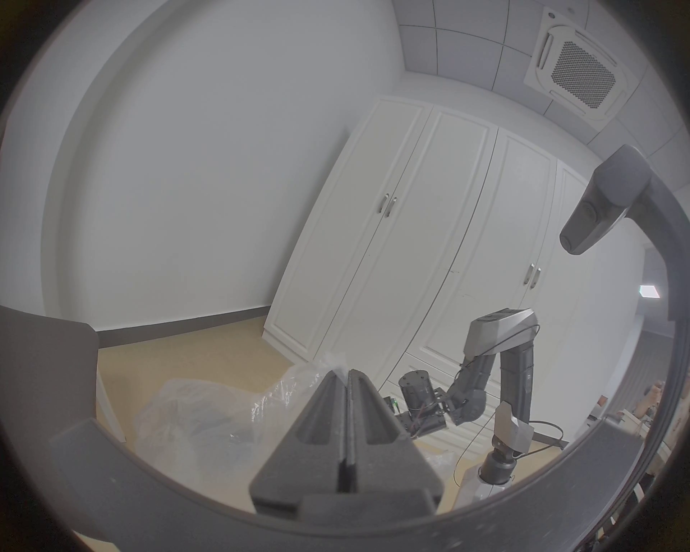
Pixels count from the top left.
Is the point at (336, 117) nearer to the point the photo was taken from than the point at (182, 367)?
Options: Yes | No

No

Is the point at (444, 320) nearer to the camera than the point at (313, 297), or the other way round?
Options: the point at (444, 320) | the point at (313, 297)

the point at (444, 320)

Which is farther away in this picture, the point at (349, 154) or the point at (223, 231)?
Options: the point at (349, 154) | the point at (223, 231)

the point at (349, 154)

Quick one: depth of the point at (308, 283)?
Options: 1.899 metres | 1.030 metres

1.030 metres

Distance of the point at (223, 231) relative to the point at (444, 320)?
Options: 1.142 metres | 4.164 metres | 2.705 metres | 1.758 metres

1.142 metres

